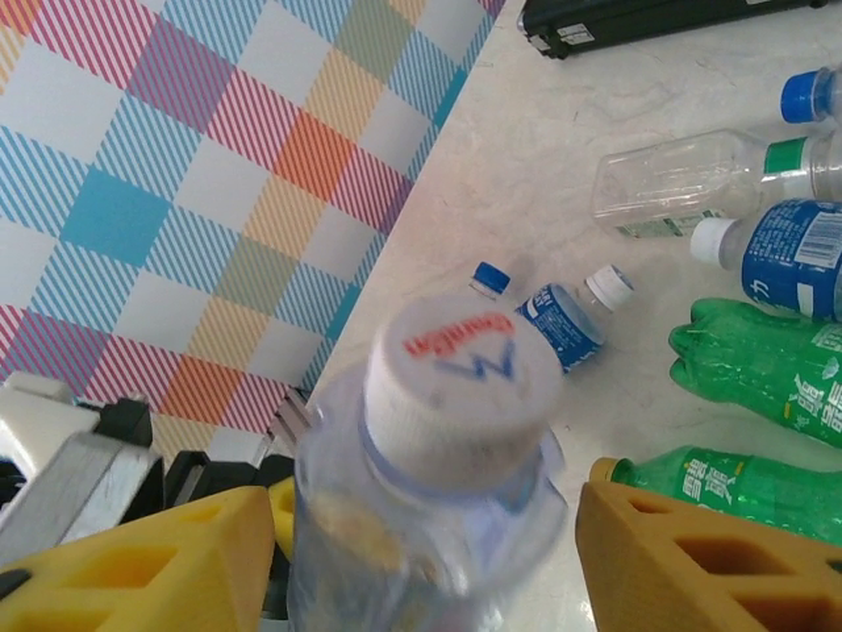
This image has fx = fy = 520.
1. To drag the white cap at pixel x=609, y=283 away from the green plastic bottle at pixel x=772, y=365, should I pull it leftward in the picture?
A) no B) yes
B) yes
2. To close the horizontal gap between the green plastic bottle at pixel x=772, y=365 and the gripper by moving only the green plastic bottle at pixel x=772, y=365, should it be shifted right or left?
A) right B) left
B) left
